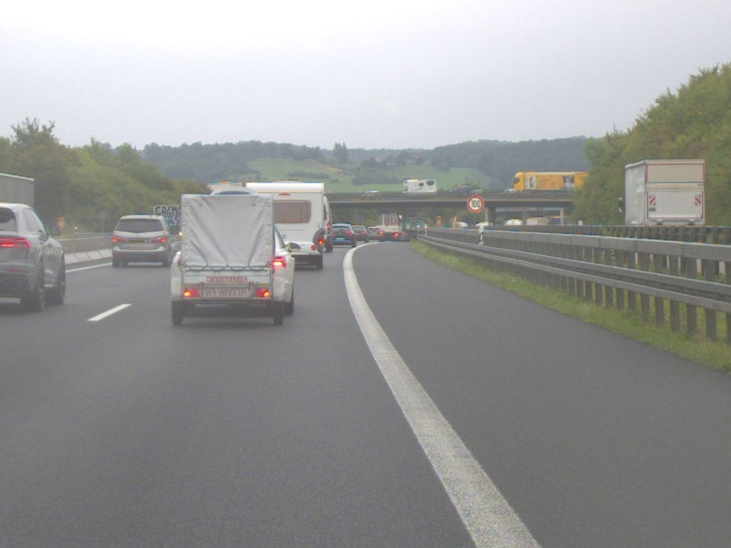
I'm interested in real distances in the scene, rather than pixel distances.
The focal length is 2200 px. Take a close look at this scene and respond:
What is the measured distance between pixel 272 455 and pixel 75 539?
3.72 m

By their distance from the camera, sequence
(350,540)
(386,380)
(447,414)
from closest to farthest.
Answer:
(350,540) < (447,414) < (386,380)

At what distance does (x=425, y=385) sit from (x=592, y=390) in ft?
4.86

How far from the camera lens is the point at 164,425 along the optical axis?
51.6 ft

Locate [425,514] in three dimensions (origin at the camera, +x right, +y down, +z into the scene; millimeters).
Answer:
(309, 1224, 11340)

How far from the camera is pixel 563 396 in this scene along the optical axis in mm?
18683

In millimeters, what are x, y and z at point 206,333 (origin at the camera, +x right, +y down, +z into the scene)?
(-2006, 745, 27796)

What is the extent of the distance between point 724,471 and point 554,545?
10.2 feet

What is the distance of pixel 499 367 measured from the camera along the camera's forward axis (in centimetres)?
2199

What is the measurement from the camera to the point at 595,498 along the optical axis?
11.9 m

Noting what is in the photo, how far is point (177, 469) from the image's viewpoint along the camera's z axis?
13084 millimetres

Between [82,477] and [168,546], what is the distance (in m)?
2.57

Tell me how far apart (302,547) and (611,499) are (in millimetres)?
2456

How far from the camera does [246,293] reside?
29183mm

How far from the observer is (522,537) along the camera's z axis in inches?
414

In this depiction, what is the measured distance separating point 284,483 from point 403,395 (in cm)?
595

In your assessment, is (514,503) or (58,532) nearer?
(58,532)

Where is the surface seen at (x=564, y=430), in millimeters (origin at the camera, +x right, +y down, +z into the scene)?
(1417, 1108, 15750)

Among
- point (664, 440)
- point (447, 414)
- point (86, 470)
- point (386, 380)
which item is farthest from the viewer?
point (386, 380)

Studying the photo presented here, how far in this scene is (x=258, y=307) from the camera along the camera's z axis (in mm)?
29218

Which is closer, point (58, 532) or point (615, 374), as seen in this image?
point (58, 532)

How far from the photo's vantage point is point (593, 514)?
37.5 ft

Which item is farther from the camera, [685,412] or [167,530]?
[685,412]
